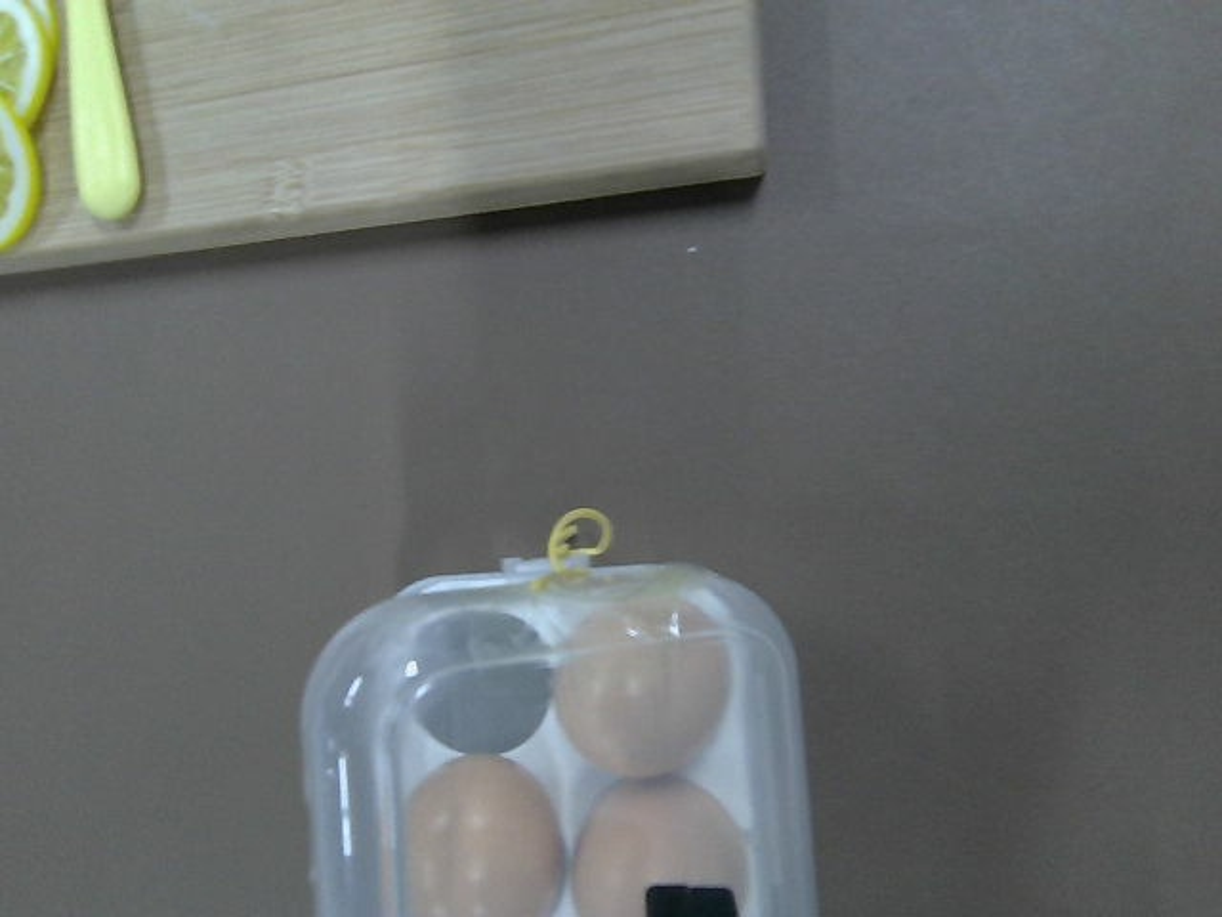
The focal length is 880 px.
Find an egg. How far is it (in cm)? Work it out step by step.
Location: (485, 849)
Edge pixels: (407, 835), (560, 835)
Size in the image = 560 - 407 = 153 px
Real size ≈ 3.7 cm
Distance = focal length × real size / size in the image = 880 × 3.7 / 153 = 21.3 cm
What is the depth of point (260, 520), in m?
0.290
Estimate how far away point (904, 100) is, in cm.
24.3
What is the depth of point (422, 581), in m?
0.273
